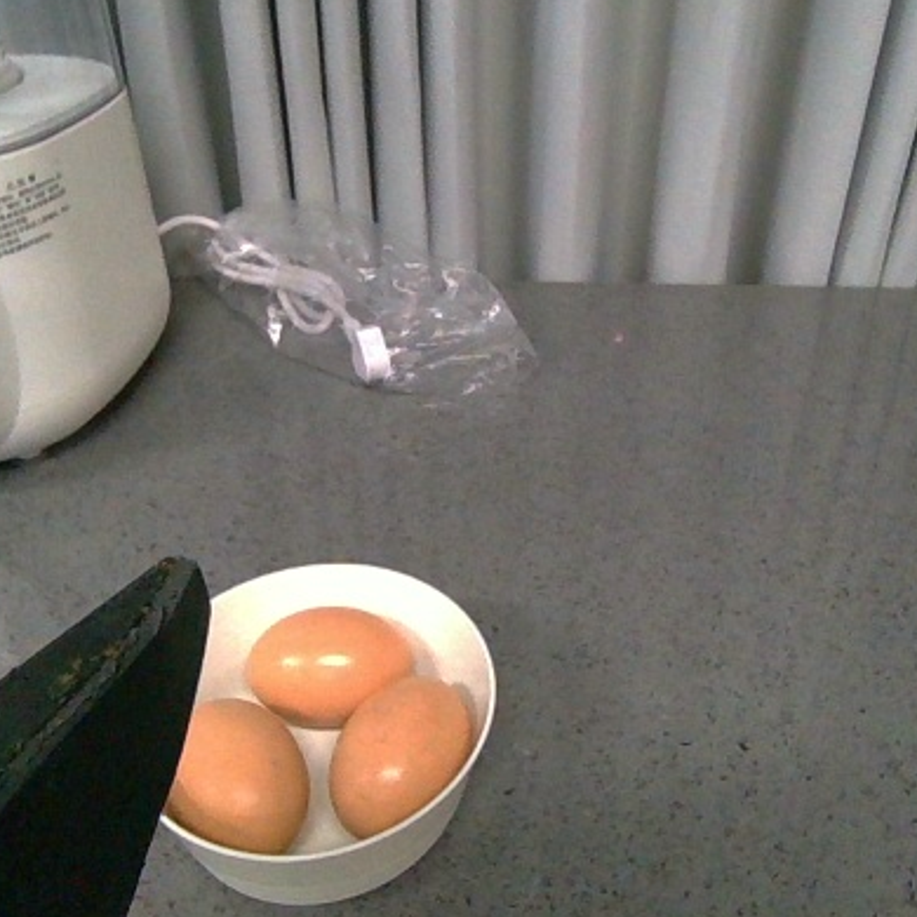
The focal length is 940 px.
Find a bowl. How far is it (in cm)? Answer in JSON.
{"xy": [325, 866], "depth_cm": 26.8}
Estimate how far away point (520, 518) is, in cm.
45.9
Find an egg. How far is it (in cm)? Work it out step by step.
Pixel: (243, 772)
Endpoints: (225, 845), (265, 708)
Size in the image = sqrt((265 - 225)**2 + (845 - 708)**2) = 143 px
True size ~ 4.4 cm
Distance = focal length * true size / size in the image = 940 * 4.4 / 143 = 28.9 cm
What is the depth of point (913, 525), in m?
0.46
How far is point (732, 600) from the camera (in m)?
0.41
